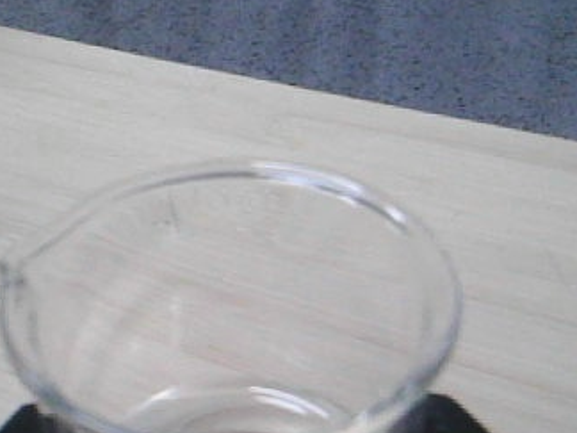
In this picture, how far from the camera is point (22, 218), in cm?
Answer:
About 20.6 centimeters.
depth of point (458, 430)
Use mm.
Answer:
Close to 103 millimeters.
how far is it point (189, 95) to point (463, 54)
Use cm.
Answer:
Best guess: 12.0 centimeters.
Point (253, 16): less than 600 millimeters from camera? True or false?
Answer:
True
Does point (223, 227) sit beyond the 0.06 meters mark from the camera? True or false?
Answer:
True
